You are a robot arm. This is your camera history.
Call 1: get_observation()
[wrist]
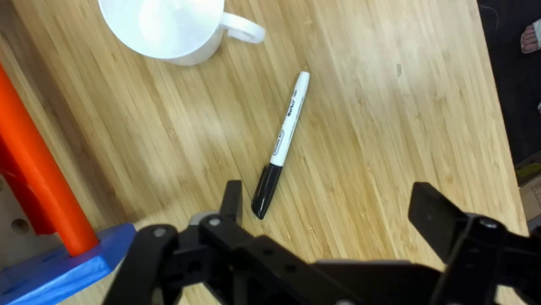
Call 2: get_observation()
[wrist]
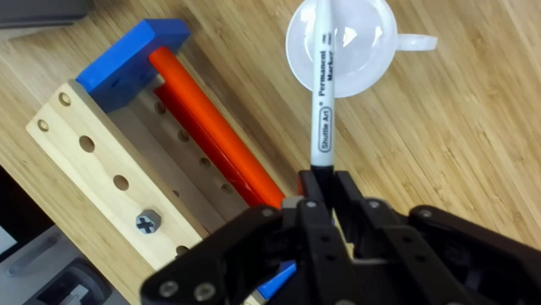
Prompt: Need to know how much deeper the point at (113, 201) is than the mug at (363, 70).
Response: Depth difference is 4.8cm.

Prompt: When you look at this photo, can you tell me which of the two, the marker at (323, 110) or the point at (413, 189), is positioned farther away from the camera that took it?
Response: The point at (413, 189) is farther.

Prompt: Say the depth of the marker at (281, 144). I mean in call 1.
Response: It's roughly 27.7cm from the lens.

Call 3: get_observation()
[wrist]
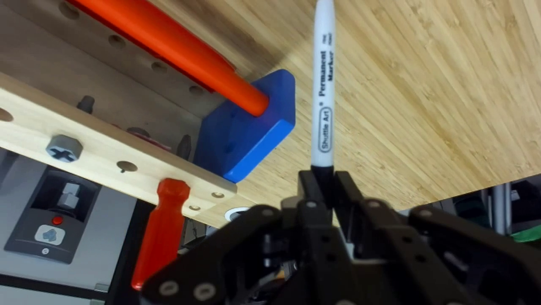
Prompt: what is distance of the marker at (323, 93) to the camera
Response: That's 16.4cm.

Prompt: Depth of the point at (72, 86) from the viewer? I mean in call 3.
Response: It's about 25.6cm away.

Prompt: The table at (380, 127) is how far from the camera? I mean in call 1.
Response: I'd estimate 29.5cm.

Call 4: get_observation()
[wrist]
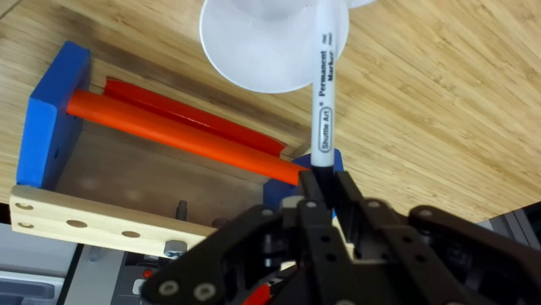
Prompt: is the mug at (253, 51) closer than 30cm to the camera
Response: yes

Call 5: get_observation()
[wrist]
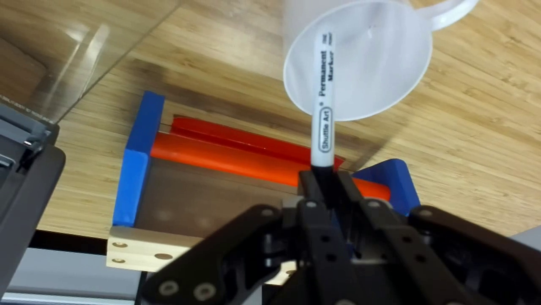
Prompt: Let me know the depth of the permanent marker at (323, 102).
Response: The depth is 16.7cm.

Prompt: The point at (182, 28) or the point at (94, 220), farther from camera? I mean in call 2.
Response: The point at (94, 220) is farther.

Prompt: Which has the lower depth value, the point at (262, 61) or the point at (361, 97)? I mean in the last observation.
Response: The point at (361, 97) is closest.

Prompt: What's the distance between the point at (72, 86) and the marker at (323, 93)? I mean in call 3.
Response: My estimate is 21.3cm.

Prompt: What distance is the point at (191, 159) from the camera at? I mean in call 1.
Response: The depth is 28.1cm.

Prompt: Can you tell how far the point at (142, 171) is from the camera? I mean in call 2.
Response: Depth: 24.1cm.

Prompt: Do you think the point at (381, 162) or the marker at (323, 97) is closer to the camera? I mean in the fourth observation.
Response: the marker at (323, 97)

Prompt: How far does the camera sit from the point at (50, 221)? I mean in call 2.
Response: The point at (50, 221) sits about 63.6cm away.

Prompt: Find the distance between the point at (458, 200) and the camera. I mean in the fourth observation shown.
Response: Its depth is about 46.8cm.

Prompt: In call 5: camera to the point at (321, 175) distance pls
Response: I'd say 16.9cm.

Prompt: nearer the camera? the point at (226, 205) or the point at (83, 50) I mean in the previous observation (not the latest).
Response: The point at (83, 50), by the look of it.

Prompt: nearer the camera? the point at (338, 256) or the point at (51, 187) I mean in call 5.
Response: It's the point at (338, 256).

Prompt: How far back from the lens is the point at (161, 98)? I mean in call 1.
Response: Approximately 26.9cm.

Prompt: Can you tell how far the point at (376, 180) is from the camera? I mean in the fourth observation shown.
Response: 42.2cm, roughly.

